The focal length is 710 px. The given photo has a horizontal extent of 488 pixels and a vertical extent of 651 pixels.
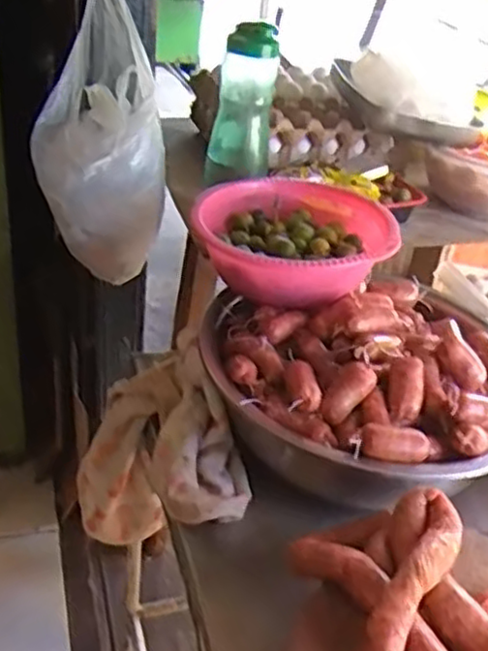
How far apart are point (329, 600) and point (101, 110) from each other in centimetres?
75.4

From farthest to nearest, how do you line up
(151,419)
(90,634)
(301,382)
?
(90,634)
(151,419)
(301,382)

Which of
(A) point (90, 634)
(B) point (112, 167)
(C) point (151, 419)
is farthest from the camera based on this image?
(A) point (90, 634)

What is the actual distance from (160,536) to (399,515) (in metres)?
1.059

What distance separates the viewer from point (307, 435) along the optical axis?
0.691 meters

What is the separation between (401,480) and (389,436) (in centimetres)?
4.2

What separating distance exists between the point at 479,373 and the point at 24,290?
108.6cm

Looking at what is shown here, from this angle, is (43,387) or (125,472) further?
(43,387)

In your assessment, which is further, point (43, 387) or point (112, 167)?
point (43, 387)

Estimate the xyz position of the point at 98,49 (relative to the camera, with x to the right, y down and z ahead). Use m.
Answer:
(-0.219, -0.413, 1.046)

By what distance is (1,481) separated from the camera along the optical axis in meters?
1.620

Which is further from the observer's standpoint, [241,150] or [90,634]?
[90,634]

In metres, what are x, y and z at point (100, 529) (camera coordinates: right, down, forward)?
(-0.192, 0.272, 0.937)

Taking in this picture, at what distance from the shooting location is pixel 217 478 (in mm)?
735

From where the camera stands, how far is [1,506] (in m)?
1.593

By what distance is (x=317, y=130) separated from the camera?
1079mm

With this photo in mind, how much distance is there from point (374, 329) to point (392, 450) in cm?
15.4

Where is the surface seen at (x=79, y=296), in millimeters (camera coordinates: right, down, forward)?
(-369, -64, 1571)

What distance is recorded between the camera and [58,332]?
161.4 cm

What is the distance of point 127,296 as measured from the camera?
4.918 feet

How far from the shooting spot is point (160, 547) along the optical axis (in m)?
1.572

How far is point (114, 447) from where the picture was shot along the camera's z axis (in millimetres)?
852

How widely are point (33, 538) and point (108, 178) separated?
0.857m
